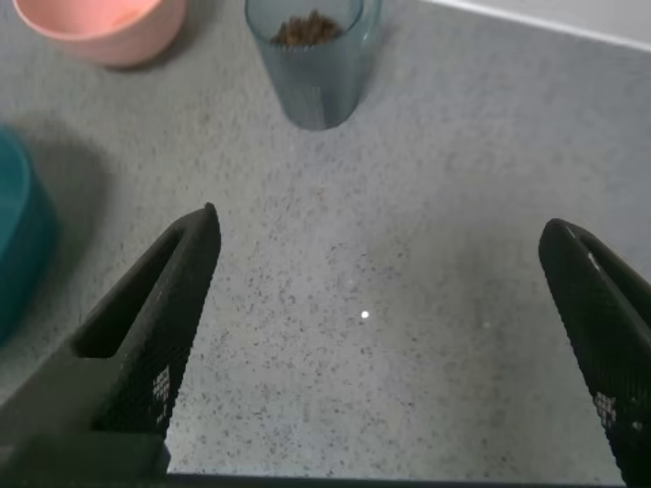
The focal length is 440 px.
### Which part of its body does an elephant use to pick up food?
An elephant uses its trunk to pick up food.

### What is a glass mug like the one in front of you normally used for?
It is normally used for holding drinks.

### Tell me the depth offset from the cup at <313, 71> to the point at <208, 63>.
11.7 centimetres

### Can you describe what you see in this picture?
Between two dark gripper fingers I see a speckled grey surface, with a clear mug holding something brown, part of a pink bowl and part of a teal container near the edges.

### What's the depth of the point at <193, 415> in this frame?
32.5 centimetres

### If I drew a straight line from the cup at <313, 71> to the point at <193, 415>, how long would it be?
26.7 centimetres

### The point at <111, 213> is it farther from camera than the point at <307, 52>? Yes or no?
yes

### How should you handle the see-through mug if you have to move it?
I should grip it gently and keep it upright so that the brown contents don't spill.

